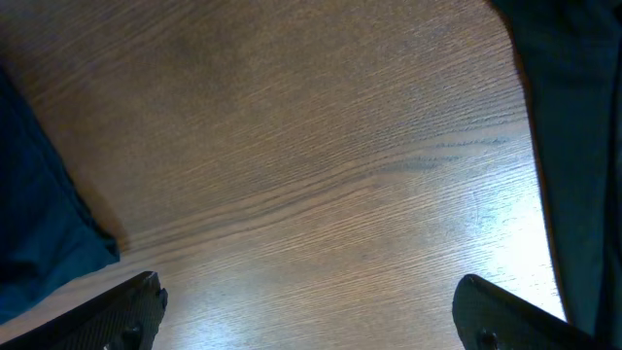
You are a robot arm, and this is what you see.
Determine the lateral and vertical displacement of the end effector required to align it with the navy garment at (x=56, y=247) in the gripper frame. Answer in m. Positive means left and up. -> (0.251, -0.124)
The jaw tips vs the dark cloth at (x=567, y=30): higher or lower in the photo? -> Lower
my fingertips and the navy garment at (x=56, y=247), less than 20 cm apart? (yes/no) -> No
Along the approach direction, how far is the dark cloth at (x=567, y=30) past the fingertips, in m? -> 0.145
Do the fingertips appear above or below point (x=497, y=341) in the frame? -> Above
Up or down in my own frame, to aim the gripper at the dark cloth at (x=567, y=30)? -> up
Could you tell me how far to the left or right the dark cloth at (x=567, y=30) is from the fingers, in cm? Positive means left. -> -16.2
